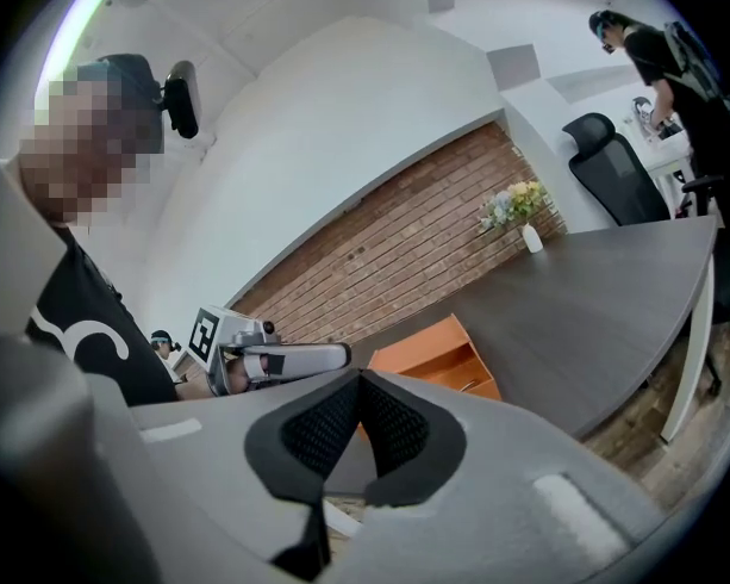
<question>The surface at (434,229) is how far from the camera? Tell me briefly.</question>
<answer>It's roughly 0.801m from the lens.</answer>
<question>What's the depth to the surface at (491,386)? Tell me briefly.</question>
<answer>Its depth is about 0.197m.</answer>
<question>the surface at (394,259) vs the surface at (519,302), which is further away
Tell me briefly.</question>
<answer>The surface at (394,259) sits farther back.</answer>
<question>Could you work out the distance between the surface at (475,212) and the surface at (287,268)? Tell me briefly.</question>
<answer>~1.080m</answer>
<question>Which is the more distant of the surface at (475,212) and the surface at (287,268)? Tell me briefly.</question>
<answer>The surface at (287,268).</answer>
